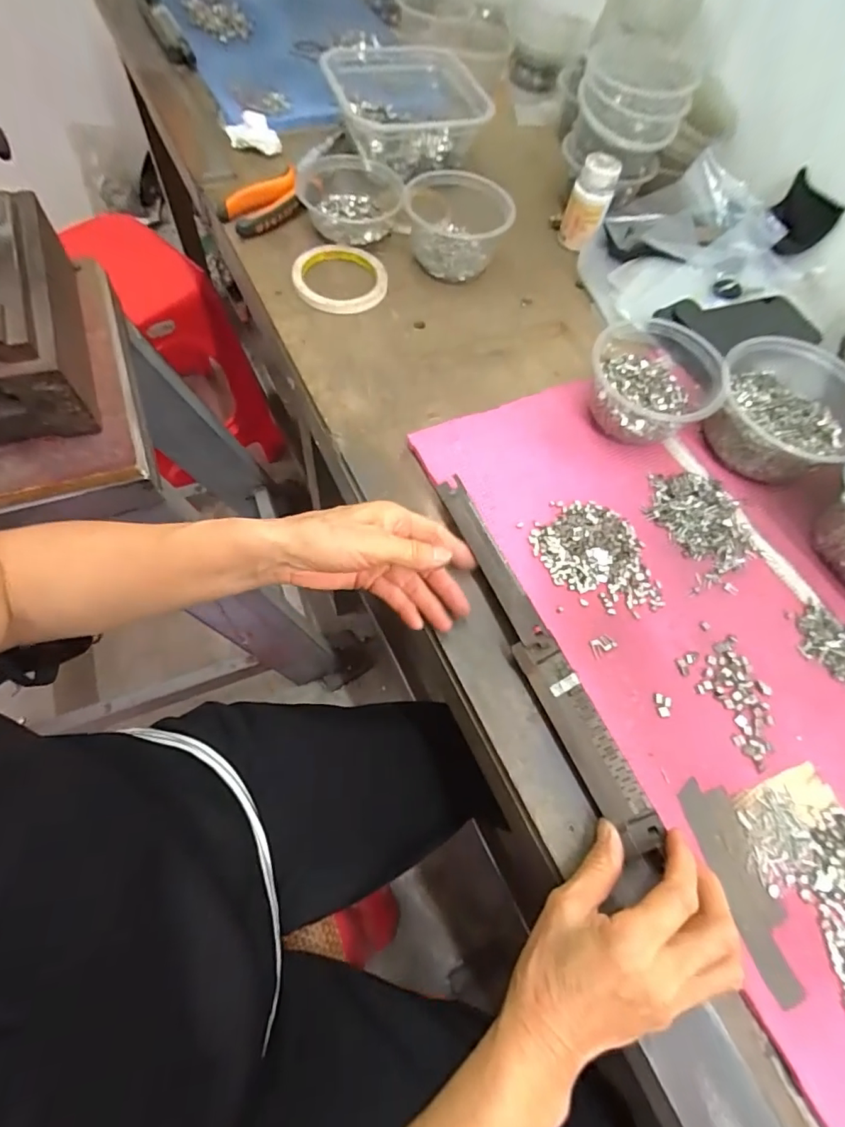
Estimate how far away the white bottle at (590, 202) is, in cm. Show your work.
Endpoints: (608, 154), (570, 251)
True size ≈ 11.8 cm
Apparent size = sqrt((608 - 570)^2 + (251 - 154)^2) = 104 px
Focal length ≈ 500 px
Distance = focal length * true size / apparent size = 500 * 11.8 / 104 = 56.7 cm
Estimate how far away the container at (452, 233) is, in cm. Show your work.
Endpoints: (459, 170), (459, 283)
True size ≈ 12.5 cm
Apparent size = 283 - 170 = 113 px
Distance = focal length * true size / apparent size = 500 * 12.5 / 113 = 55.3 cm
